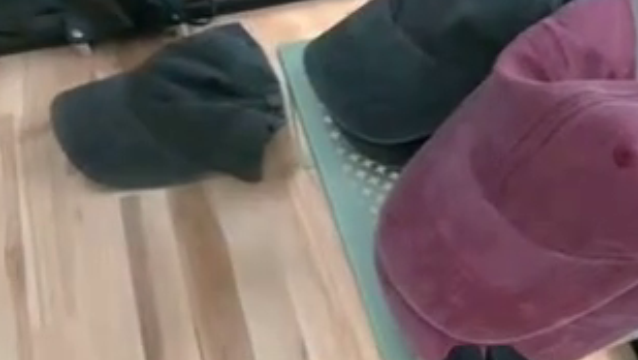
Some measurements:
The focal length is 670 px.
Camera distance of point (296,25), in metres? 0.808 m
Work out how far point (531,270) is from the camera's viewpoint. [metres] 0.347 m
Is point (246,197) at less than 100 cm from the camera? yes
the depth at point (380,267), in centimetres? 39.9 cm
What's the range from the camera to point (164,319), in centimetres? 60.2 cm
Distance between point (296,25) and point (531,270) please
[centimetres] 53.0 cm
